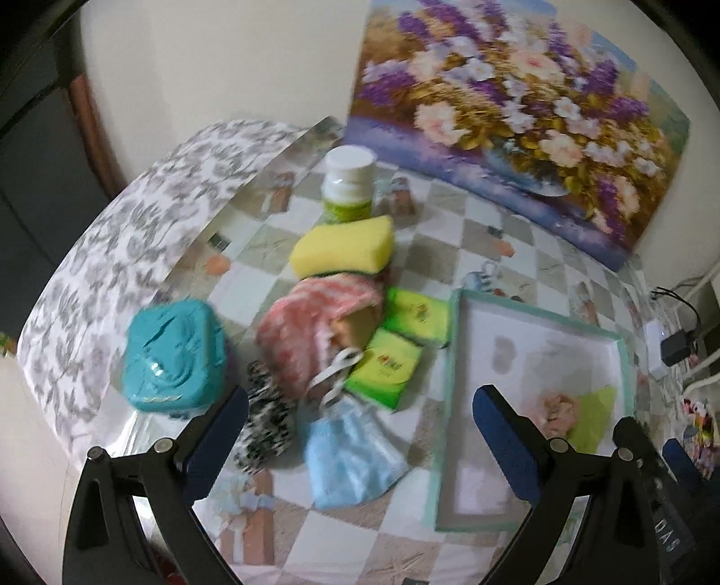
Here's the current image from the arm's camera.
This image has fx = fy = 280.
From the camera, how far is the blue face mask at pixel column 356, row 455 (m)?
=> 0.194m
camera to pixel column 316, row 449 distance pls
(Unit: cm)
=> 19.6cm
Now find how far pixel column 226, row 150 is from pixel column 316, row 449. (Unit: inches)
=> 20.8in
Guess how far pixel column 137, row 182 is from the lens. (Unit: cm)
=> 37.6cm
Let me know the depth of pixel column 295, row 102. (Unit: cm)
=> 45.5cm
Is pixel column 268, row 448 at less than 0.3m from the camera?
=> yes
